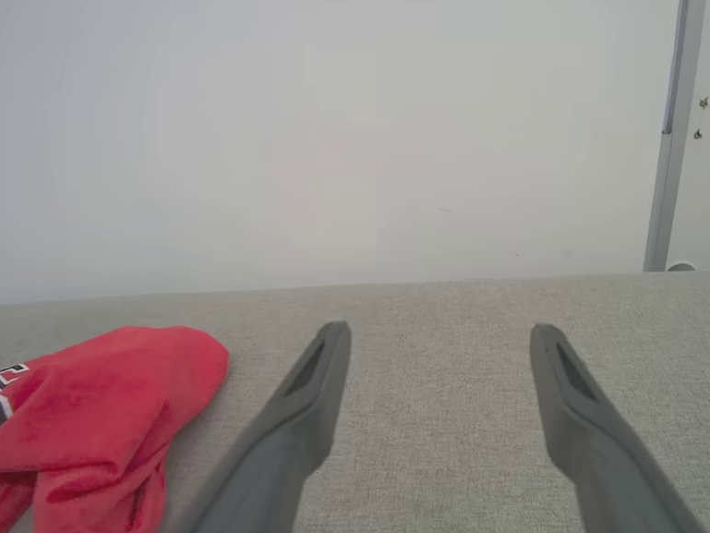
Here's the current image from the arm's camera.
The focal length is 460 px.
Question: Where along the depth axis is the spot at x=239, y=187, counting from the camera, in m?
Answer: 0.594 m.

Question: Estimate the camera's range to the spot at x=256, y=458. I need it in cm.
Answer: 7.7 cm.

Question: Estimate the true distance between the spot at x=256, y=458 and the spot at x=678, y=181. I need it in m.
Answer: 0.654 m.

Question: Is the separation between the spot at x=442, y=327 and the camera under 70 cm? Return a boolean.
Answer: True

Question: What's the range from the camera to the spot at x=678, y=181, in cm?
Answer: 54.0 cm.

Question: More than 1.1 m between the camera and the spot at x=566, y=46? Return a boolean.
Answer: False

